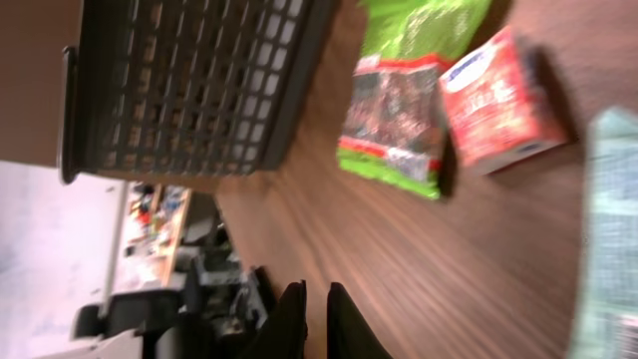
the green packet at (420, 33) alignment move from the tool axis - 80 mm right and 70 mm up
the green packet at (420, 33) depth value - 252 mm
